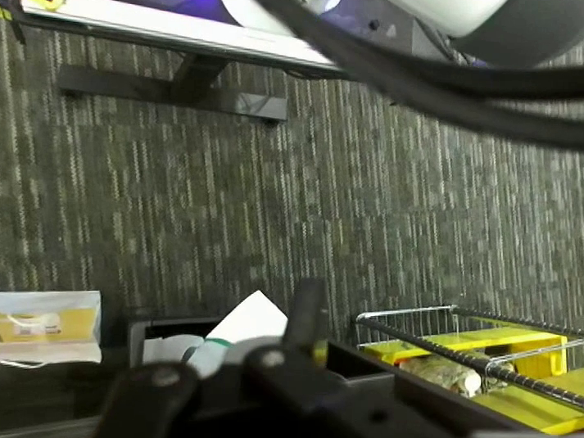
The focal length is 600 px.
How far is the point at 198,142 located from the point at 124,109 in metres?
0.21

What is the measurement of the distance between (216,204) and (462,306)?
0.98 m

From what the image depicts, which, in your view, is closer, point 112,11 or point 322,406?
point 322,406

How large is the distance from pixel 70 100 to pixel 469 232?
1369 millimetres

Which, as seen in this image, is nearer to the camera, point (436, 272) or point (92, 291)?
point (92, 291)

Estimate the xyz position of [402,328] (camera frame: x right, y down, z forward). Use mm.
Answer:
(382, 381, 2038)

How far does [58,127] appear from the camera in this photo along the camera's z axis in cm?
166.5

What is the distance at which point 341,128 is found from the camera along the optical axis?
1949 millimetres

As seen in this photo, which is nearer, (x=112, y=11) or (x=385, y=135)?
(x=112, y=11)

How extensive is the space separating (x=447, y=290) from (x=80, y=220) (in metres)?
1.22

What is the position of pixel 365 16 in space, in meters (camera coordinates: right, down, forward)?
(0.106, -0.287, 0.859)

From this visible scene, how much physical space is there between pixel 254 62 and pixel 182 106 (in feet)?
3.16

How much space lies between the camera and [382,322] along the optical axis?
6.578 ft

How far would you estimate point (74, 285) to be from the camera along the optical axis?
5.518 feet

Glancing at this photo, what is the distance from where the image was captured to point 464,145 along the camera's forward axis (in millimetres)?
2163

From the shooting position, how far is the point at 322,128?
1.93 metres

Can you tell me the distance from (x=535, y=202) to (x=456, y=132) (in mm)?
490

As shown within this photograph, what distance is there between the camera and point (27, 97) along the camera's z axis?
1643 millimetres

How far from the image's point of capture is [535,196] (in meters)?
2.33

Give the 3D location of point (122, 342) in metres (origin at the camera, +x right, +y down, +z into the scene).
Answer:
(-0.453, 0.338, 1.707)

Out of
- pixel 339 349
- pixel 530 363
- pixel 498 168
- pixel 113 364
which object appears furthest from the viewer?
pixel 498 168

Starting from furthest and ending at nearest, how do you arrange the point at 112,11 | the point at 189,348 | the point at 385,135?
the point at 385,135
the point at 189,348
the point at 112,11

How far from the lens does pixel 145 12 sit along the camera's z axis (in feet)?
2.50
